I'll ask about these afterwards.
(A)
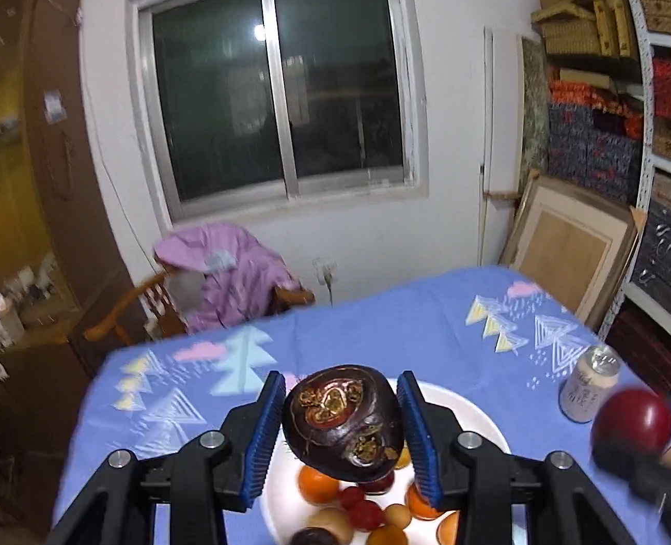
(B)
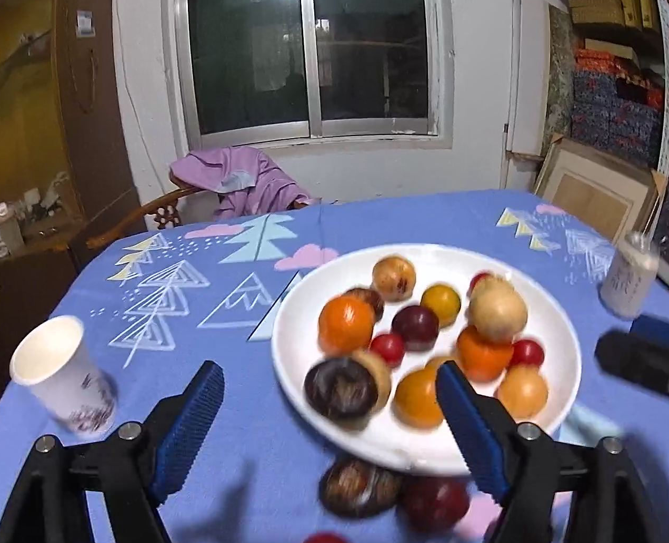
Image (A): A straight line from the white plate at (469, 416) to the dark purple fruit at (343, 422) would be 29 cm long.
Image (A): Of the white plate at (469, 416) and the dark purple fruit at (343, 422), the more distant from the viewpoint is the white plate.
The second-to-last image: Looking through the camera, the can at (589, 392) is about 27 cm away.
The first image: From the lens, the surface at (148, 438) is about 34 cm away.
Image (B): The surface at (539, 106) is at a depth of 116 cm.
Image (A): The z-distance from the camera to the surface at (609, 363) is 26 cm.
